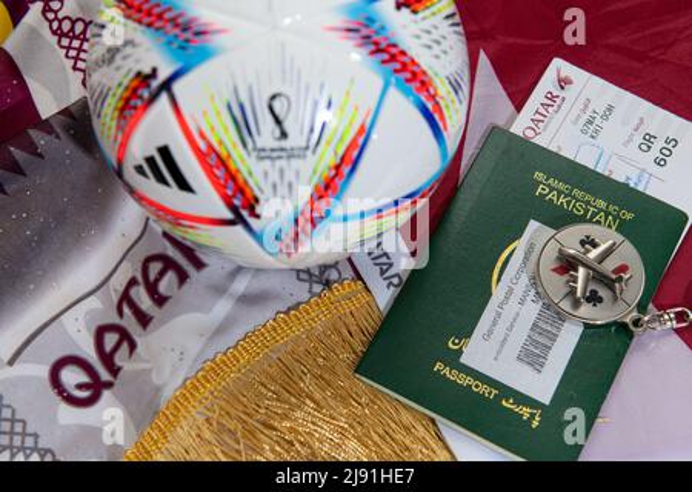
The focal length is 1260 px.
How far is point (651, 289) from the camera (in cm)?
50.5
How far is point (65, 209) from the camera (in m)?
0.502
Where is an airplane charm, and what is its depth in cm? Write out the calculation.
Pixel: (598, 275)
Edges: (543, 246), (686, 326)
Apparent span = √((686 - 543)² + (326 - 246)²) = 164 px
Real span ≈ 6.4 cm
Distance = focal length × real span / apparent span = 1260 × 6.4 / 164 = 49.2 cm
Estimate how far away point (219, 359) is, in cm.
49.3
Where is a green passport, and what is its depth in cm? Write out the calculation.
Pixel: (511, 305)
Edges: (459, 428), (575, 163)
Apparent span = √((575 - 459)² + (428 - 163)²) = 289 px
Real span ≈ 11.4 cm
Distance = focal length × real span / apparent span = 1260 × 11.4 / 289 = 49.7 cm
